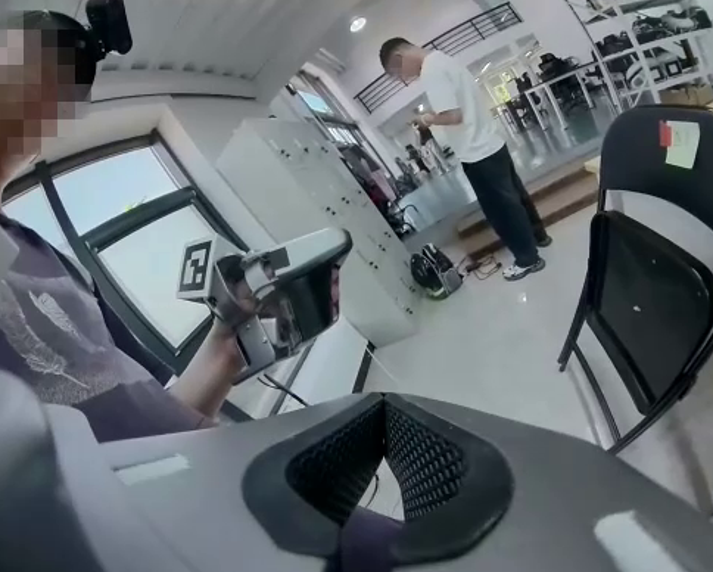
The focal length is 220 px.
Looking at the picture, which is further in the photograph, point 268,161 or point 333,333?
point 333,333

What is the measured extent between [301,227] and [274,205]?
0.717 ft

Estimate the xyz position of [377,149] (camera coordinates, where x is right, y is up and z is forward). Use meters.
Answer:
(0.520, 3.774, 5.574)

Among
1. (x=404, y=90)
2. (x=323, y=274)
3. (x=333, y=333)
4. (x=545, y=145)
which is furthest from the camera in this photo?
(x=404, y=90)

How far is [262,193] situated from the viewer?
130.1cm

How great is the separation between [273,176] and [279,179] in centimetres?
4.2

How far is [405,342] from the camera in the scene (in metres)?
1.62

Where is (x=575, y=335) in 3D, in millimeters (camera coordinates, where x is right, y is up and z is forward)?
(791, -187, 582)

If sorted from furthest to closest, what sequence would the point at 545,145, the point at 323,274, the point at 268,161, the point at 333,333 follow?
the point at 545,145
the point at 333,333
the point at 268,161
the point at 323,274

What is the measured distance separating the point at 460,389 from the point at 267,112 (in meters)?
3.05

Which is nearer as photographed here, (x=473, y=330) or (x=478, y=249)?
(x=473, y=330)

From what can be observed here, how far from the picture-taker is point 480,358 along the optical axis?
42.19 inches

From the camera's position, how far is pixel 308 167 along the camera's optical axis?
4.502 feet

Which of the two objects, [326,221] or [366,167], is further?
[366,167]

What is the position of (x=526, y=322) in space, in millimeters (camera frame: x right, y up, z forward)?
(926, -204, 1009)

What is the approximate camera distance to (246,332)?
8.36 inches

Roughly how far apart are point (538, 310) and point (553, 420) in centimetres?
61.9

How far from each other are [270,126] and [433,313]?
175.5 centimetres

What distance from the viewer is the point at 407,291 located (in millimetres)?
1726

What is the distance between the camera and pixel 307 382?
4.497 feet

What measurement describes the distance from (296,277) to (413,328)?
58.49 inches

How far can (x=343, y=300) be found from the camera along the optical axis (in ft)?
5.26

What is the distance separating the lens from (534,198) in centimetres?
153.7
